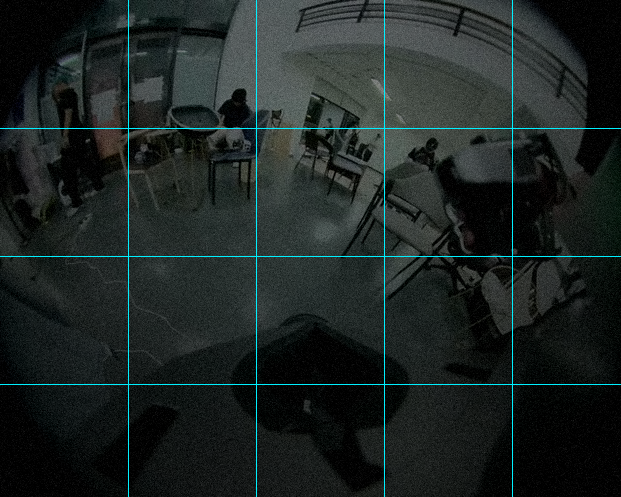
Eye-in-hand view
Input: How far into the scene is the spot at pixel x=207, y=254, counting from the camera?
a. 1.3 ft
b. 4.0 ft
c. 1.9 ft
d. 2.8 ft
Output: d
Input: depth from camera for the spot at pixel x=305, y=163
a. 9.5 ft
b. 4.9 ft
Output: a
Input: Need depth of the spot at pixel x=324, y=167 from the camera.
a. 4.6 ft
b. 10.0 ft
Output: b
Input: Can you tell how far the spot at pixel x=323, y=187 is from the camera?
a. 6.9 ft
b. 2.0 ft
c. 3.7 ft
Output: a
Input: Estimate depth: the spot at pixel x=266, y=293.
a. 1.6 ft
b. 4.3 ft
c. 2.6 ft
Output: c
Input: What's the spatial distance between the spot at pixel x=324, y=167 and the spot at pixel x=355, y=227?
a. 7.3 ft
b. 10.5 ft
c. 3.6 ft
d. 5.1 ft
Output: a
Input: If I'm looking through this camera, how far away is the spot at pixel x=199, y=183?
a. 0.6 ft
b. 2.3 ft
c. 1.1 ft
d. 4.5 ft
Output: d
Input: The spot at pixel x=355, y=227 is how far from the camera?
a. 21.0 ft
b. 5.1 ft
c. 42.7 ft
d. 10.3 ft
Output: b
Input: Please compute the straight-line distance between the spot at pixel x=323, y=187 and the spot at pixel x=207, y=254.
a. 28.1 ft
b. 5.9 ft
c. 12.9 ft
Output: b
